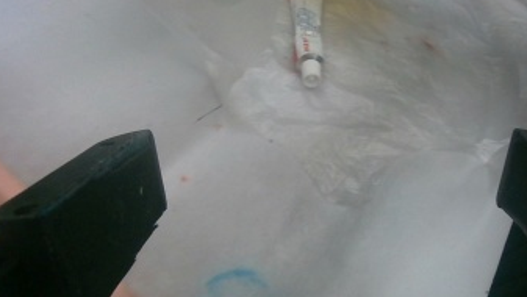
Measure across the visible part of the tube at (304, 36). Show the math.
True size ≈ 2.2 cm
Opposite edges: (294, 36), (321, 36)
Apparent size = 321 - 294 = 27 px
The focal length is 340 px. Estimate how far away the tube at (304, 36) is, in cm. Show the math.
Distance = focal length × true size / apparent size = 340 × 2.2 / 27 = 27.7 cm
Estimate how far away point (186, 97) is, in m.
0.234
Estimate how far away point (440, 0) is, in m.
0.362
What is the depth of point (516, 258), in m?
0.208
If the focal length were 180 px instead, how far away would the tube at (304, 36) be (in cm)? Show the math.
Distance = focal length × true size / apparent size = 180 × 2.2 / 27 = 14.7 cm
